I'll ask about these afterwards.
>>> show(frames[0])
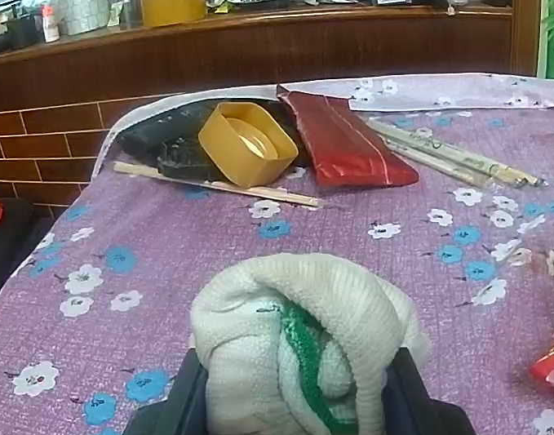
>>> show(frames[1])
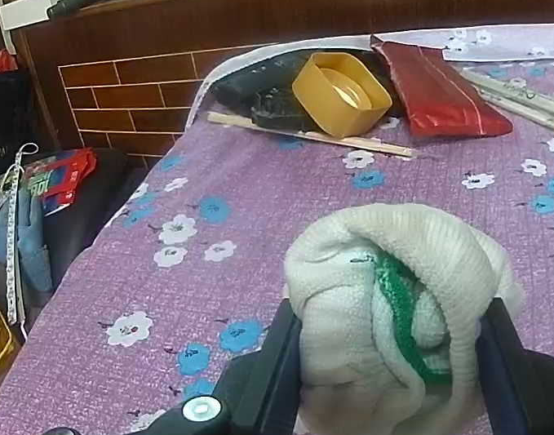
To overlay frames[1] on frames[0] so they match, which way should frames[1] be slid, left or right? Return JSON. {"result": "left"}
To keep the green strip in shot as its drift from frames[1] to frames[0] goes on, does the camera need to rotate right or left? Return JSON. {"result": "left"}
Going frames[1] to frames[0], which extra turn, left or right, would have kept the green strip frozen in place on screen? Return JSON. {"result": "left"}
